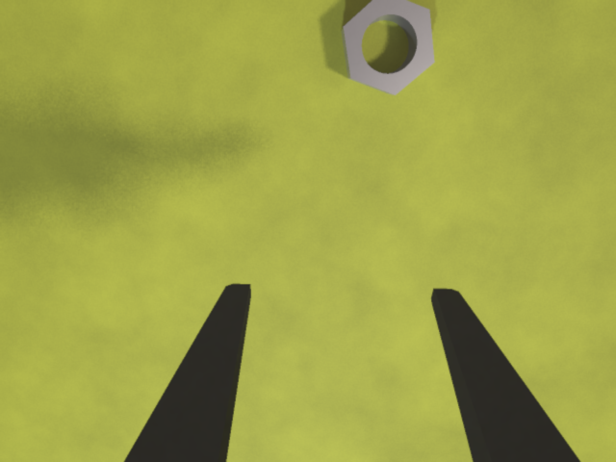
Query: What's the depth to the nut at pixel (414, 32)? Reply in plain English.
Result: Roughly 8.2 inches.
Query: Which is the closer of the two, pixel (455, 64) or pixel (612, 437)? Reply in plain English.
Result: The closer one is pixel (455, 64).
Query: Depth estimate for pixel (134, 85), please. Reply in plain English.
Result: 9.2 inches from the camera.
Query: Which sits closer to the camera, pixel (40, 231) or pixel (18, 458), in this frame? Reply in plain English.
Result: Pixel (40, 231) is nearer the lens.
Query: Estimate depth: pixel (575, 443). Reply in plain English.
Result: About 11.7 inches from the camera.
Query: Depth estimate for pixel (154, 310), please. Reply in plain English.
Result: Roughly 10.8 inches.
